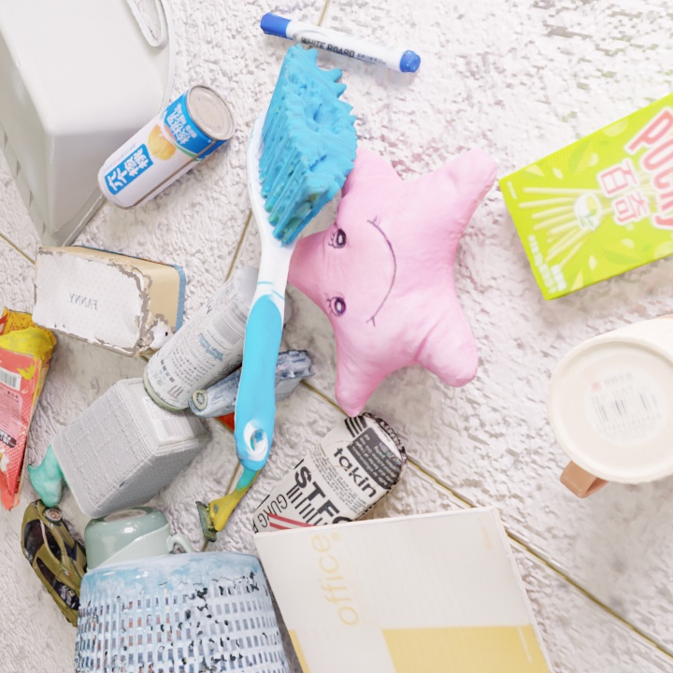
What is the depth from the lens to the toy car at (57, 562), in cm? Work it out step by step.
Opposite edges: (37, 500), (76, 625)
Actual size across the line of sight: about 14.4 cm
Size in the image = sqrt((76 - 37)^2 + (625 - 500)^2) = 131 px
Focal length: about 860 px
Distance = focal length * actual size / size in the image = 860 * 14.4 / 131 = 94.5 cm
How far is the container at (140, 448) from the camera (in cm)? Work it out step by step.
Opposite edges: (84, 515), (197, 416)
Actual size across the line of sight: about 13.9 cm
Size in the image = sqrt((197 - 84)^2 + (515 - 416)^2) = 150 px
Distance = focal length * actual size / size in the image = 860 * 13.9 / 150 = 79.7 cm
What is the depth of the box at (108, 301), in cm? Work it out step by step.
Opposite edges: (33, 284), (182, 315)
Actual size across the line of sight: about 14.8 cm
Size in the image = sqrt((182 - 33)^2 + (315 - 284)^2) = 152 px
Distance = focal length * actual size / size in the image = 860 * 14.8 / 152 = 83.7 cm
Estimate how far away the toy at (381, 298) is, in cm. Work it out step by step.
Opposite edges: (361, 147), (361, 411)
Actual size across the line of sight: about 18.7 cm
Size in the image = 411 - 147 = 264 px
Distance = focal length * actual size / size in the image = 860 * 18.7 / 264 = 60.9 cm
